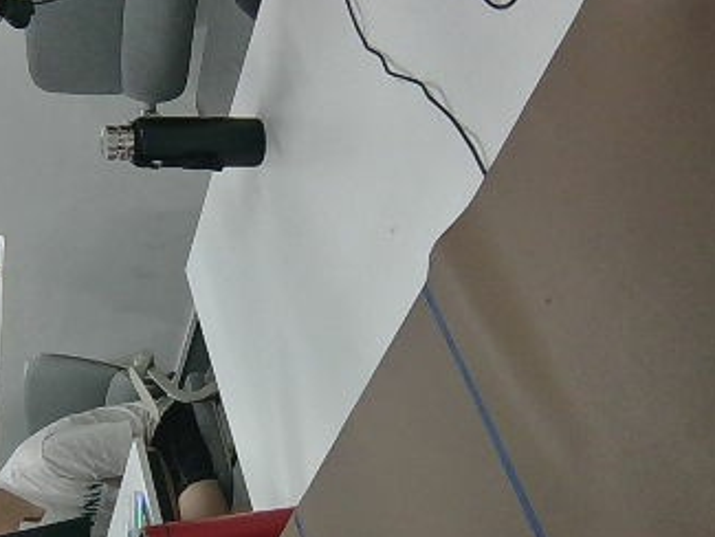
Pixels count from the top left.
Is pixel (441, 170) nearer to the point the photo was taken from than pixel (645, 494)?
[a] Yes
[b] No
b
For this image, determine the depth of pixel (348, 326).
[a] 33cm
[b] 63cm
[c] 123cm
c
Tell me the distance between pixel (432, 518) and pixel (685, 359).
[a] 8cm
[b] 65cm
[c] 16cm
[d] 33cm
d
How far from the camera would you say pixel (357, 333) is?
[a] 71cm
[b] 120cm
b
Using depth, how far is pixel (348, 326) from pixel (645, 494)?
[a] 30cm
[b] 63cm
b
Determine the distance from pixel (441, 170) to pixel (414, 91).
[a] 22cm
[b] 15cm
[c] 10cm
c
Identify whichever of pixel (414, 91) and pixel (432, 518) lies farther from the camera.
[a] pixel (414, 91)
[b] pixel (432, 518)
a
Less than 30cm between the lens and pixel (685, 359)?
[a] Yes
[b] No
b
